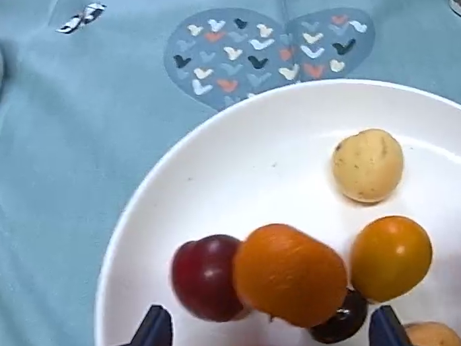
Which side of the orange at (x=290, y=274) is the inner side, facing the pale round fruit at (x=366, y=165), in the image, left or right?
1: right 2: left
1: right
If a bug swapped left and right in a detector, which object would it wrongly call the left one, the dark red plum or the pale round fruit at (x=366, y=165)?
1: the dark red plum 2: the pale round fruit
2: the pale round fruit
As a shutter curtain closes across the frame starting from the left, which is hidden last, the orange at (x=290, y=274) or the dark red plum?
1: the orange 2: the dark red plum
1: the orange
Compared with the pale round fruit at (x=366, y=165), does the dark red plum have more room between it and the photo's top edge?
1: yes 2: no
1: yes
